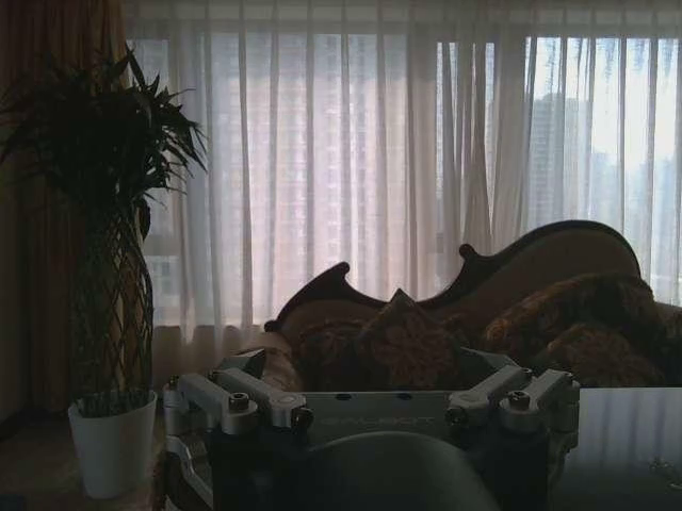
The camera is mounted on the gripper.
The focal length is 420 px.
### Give me the range from the camera to pixel (189, 216).
2.42 m

### please estimate depth for pixel (232, 341)
2.46 m

### Work out how far pixel (623, 352) is from the camera's viewpoint.
1.45 m

